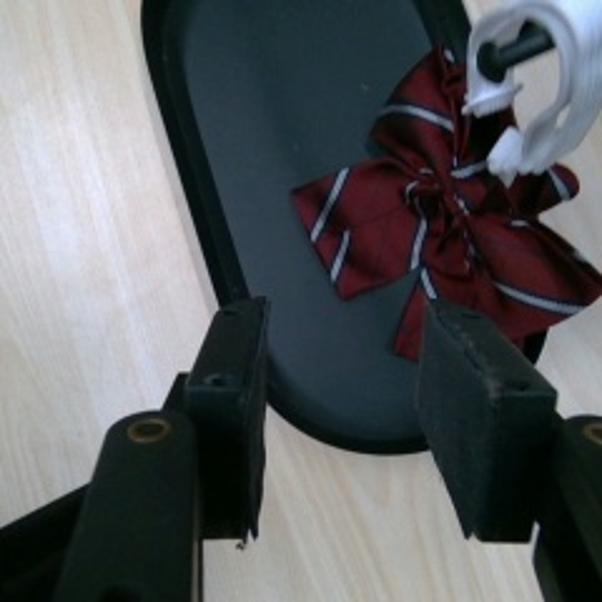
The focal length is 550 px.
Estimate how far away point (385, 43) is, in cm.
28.9
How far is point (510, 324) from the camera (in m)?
0.239
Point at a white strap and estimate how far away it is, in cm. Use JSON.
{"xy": [590, 31], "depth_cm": 10.2}
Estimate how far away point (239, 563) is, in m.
0.285
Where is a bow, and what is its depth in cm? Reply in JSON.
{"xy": [410, 211], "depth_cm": 27.7}
